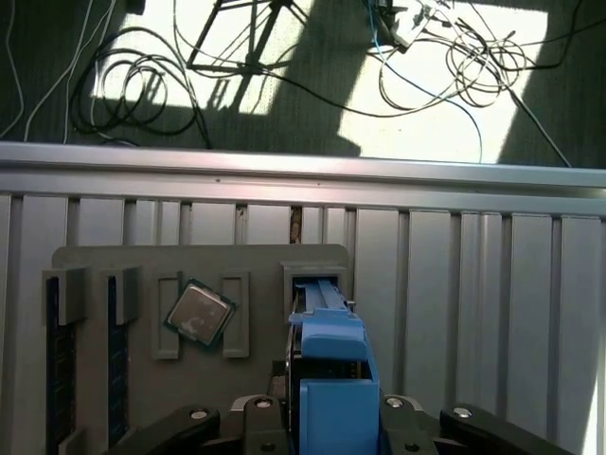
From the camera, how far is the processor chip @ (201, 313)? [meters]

0.249

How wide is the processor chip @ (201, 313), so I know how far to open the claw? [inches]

1.4

